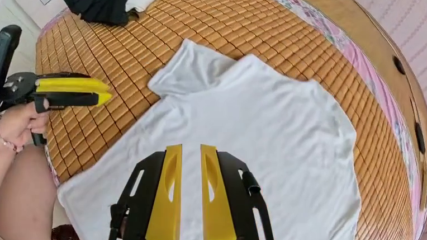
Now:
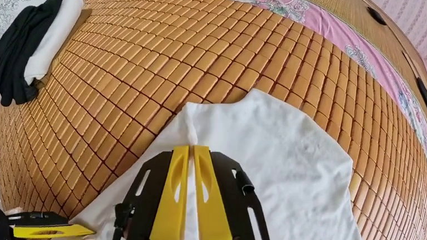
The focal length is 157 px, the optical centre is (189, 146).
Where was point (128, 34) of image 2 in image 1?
[229, 11]
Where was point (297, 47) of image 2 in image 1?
[335, 66]
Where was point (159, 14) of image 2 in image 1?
[251, 7]
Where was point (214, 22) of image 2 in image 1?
[287, 31]
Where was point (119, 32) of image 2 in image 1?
[220, 6]
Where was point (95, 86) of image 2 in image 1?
[203, 37]
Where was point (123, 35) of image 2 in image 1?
[224, 10]
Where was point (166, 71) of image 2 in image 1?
[261, 50]
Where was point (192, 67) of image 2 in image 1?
[277, 54]
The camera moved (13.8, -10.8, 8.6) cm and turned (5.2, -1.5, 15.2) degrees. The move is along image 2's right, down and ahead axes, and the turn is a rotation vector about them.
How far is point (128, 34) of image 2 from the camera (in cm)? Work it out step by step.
In image 1: (229, 11)
Lens distortion: too large to triangulate
Estimated depth ~ 24.7 cm
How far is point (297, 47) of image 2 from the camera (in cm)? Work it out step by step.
In image 1: (335, 66)
Lens distortion: too large to triangulate
Estimated depth ~ 18.3 cm
